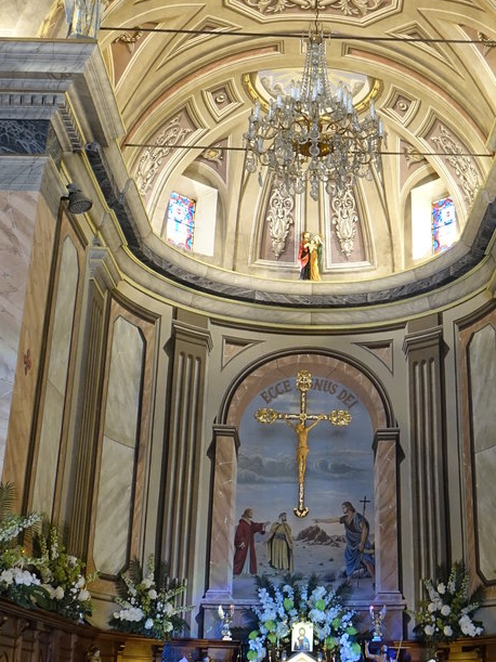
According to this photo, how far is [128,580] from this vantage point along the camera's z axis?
1543 cm

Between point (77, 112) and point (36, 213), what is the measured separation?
69.4 inches

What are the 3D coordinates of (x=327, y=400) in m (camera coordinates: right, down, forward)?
(1.48, 1.28, 19.02)

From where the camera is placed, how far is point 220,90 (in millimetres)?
18972

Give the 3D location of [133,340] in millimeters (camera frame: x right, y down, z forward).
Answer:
(-1868, 156, 17218)

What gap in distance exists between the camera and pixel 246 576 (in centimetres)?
1759

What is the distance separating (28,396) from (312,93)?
4692 mm

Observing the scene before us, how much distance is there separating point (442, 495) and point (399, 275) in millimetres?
4141

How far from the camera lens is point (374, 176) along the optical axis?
1169 cm

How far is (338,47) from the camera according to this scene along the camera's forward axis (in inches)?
712

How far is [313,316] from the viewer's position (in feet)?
62.6

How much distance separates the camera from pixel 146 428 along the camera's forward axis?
17089 millimetres

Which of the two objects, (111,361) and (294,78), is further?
(294,78)

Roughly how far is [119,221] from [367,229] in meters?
5.92

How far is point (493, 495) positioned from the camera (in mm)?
15808

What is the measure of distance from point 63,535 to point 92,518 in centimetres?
166

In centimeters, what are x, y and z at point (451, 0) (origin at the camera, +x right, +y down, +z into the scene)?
(318, -518, 1583)

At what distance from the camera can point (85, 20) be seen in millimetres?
13188

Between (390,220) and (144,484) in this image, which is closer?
(144,484)

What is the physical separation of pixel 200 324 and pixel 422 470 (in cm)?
467
